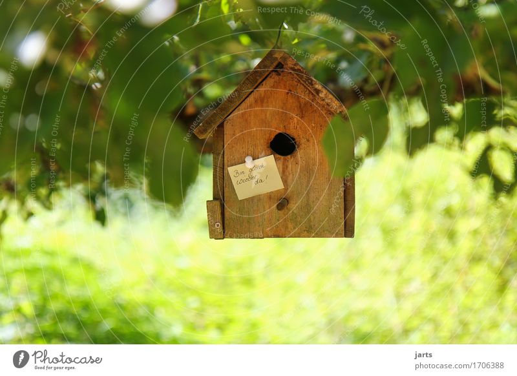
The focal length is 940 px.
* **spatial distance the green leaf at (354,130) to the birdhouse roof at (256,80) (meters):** 0.16
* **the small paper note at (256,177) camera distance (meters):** 1.35
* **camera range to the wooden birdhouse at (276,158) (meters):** 1.35
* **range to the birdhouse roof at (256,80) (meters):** 1.31
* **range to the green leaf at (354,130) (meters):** 1.34
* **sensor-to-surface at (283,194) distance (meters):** 1.34
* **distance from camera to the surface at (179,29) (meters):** 1.35
